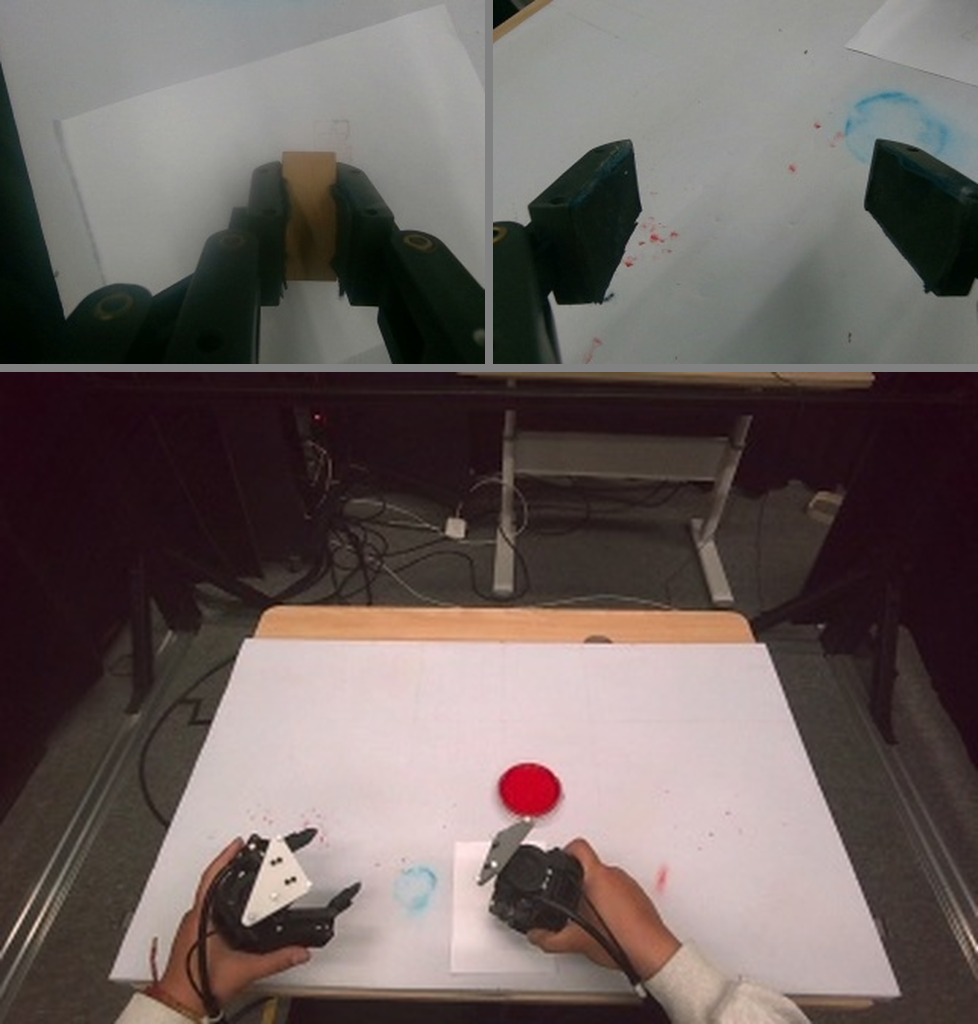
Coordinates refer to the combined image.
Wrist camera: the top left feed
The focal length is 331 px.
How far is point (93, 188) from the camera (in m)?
0.109
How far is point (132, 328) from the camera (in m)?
0.054
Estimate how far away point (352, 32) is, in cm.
12.3
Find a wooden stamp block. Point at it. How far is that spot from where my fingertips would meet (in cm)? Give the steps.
Where the fingertips would meet: at (304, 201), depth ≈ 11.2 cm
Wooden stamp block: at (309, 216), depth ≈ 9.0 cm
Ahead = object depth − fingertip depth = 9.0 − 11.2 = -2.2 cm
Right of the fingertips ≈ 0.0 cm
Down from the fingertips ≈ 0.3 cm
Total distance = √(ahead² + right² + down²) = √((-2.2)² + 0.0² + 0.3²) = 2.2 cm
